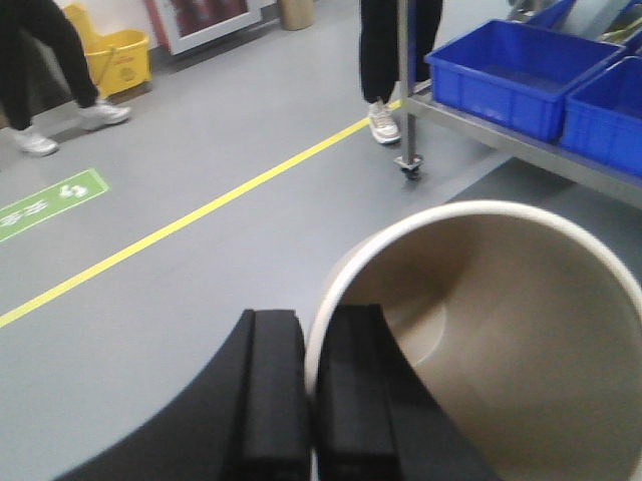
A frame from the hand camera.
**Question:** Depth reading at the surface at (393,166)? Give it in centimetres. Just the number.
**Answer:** 205

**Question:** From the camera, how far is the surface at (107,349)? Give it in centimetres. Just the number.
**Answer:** 155

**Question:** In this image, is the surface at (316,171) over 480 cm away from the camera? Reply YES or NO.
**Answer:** NO

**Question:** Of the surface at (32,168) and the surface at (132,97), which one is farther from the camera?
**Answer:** surface at (132,97)

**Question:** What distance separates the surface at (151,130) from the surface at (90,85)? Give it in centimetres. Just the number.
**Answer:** 39

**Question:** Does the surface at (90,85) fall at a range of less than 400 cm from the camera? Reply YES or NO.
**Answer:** YES

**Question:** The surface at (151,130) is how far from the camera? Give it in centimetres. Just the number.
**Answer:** 262

